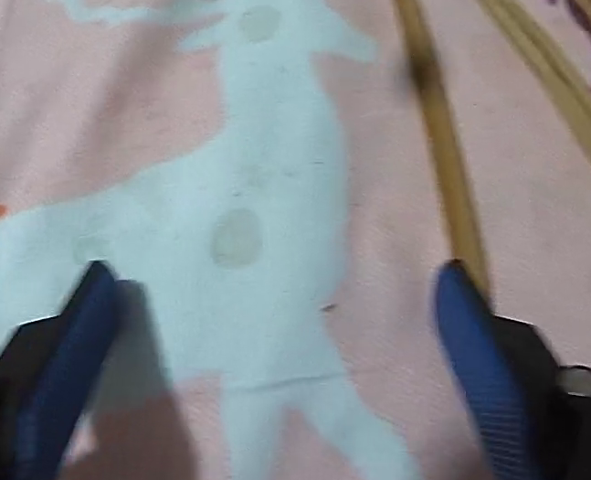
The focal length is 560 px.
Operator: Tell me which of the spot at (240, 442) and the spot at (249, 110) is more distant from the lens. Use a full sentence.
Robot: When the spot at (240, 442) and the spot at (249, 110) are compared by camera distance, the farther is the spot at (249, 110).
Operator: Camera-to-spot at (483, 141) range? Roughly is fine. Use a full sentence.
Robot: Measured from the camera, the spot at (483, 141) is 0.15 m away.
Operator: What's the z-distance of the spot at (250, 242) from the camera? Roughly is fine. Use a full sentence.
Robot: Seen from the camera, the spot at (250, 242) lies at a depth of 0.13 m.
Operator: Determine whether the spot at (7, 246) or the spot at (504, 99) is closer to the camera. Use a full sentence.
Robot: Of the spot at (7, 246) and the spot at (504, 99), the camera is closer to the spot at (7, 246).
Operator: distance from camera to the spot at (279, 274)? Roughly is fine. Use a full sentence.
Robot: Judging by eye, the spot at (279, 274) is 0.13 m from the camera.
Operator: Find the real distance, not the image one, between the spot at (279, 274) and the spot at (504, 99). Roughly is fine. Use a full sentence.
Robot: A straight line from the spot at (279, 274) to the spot at (504, 99) would be 0.08 m long.
